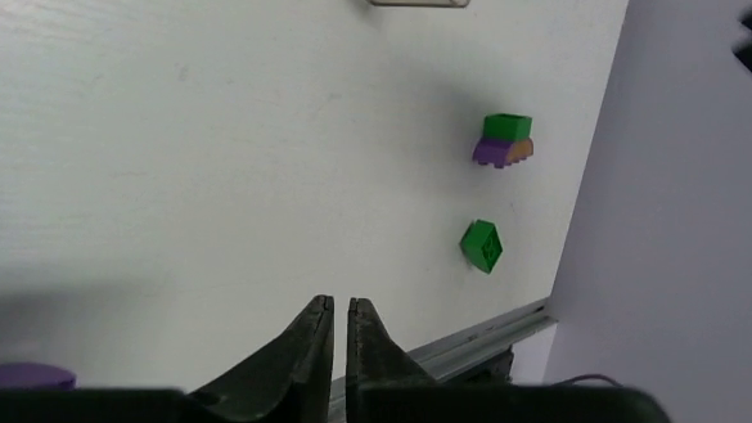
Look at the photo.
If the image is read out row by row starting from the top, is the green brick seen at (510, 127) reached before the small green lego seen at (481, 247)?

yes

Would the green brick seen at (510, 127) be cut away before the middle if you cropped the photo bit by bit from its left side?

no

